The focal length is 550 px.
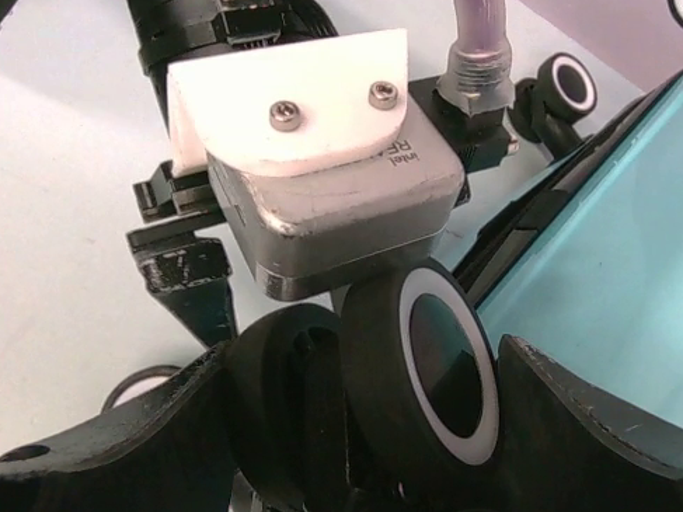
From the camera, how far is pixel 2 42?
0.33 m

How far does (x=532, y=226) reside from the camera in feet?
0.89

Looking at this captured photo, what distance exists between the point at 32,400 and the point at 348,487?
243mm

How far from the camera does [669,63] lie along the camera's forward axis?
52.0cm

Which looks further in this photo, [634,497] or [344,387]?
[344,387]

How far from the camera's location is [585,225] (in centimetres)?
24.5

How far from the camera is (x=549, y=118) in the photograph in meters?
0.45

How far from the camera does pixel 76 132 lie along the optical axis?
0.33m

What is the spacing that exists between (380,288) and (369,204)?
0.075ft

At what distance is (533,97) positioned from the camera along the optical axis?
1.497 ft

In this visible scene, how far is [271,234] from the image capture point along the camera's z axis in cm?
10.7

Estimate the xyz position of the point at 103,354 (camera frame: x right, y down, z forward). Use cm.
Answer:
(-13.3, 5.4, 30.3)

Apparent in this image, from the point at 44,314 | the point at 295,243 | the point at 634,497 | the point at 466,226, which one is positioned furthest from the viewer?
the point at 466,226

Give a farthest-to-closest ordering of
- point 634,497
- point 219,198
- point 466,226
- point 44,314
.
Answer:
point 466,226 > point 44,314 > point 219,198 > point 634,497

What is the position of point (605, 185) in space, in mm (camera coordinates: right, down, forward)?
(129, -35, 261)

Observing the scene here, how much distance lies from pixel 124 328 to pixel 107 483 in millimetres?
263

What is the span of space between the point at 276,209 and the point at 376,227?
0.02 meters

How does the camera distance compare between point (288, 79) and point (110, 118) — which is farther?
point (110, 118)

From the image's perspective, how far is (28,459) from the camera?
0.232ft

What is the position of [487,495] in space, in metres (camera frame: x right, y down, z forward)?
(0.030, 0.051, 0.110)

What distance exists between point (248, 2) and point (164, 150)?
0.21 m

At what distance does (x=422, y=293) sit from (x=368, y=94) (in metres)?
0.05

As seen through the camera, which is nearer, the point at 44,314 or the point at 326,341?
the point at 326,341
